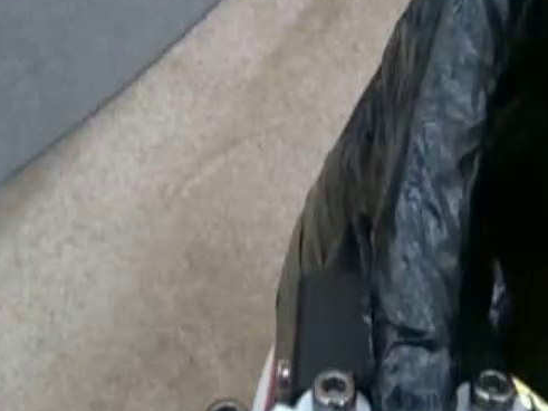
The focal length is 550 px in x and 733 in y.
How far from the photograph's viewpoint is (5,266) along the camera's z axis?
0.50 m

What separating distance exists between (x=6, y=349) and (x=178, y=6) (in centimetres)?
32.4

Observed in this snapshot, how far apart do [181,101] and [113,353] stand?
0.23 meters

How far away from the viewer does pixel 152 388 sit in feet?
1.49

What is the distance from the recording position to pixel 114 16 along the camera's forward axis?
55.9 cm

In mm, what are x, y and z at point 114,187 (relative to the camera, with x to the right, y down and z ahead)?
(-155, -13, 553)

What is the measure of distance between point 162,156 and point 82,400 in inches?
8.07

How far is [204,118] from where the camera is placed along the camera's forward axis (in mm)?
604

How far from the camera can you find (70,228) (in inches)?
20.70

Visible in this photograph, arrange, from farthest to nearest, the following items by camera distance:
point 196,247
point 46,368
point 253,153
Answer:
point 253,153 → point 196,247 → point 46,368

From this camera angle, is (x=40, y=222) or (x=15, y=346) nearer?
(x=15, y=346)

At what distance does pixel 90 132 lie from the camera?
1.916ft

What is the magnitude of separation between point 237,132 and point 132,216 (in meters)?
0.13

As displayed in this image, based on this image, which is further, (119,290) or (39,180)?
(39,180)

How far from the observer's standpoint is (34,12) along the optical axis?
0.49 metres

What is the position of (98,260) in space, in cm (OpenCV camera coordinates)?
(-15.8, 3.9, 51.1)

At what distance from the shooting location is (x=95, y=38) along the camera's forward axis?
55.3 centimetres

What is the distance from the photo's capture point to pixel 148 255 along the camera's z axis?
1.697 ft

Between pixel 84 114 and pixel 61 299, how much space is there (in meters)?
0.16

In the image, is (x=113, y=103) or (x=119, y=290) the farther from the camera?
(x=113, y=103)

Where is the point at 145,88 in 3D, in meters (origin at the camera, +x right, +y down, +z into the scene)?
(-0.138, -0.094, 0.619)

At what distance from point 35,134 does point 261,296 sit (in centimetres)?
24.8

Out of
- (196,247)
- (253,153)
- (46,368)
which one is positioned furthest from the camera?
(253,153)
